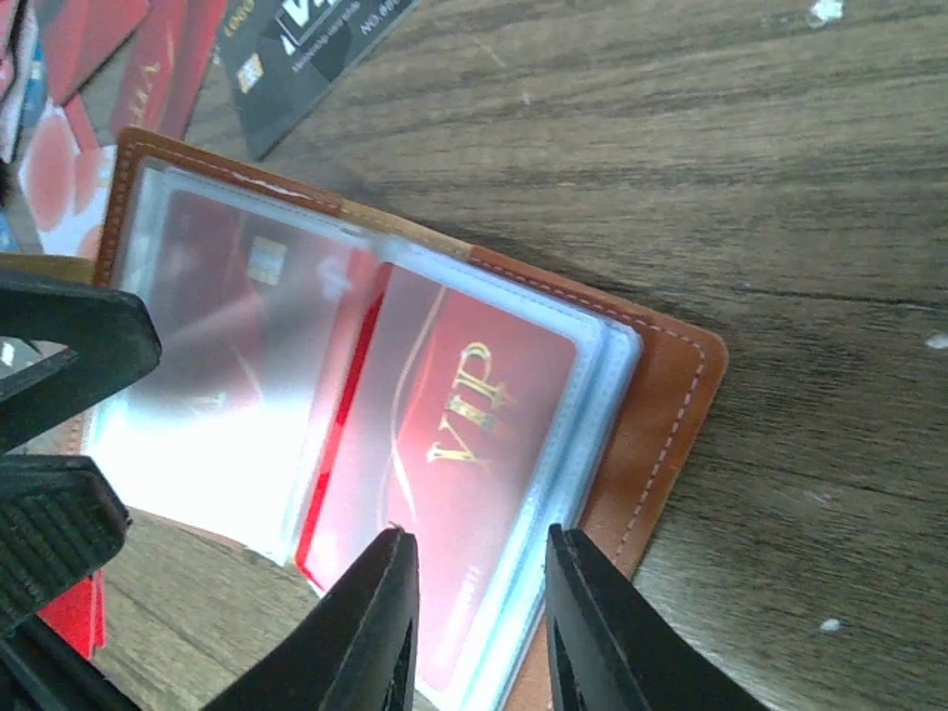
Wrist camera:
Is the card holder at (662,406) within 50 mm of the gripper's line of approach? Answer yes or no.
yes
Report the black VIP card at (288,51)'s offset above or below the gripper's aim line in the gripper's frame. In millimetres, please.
81 up
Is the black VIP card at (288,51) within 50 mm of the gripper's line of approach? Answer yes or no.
no
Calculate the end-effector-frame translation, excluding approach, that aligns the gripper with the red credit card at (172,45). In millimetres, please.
113 left, then 86 up
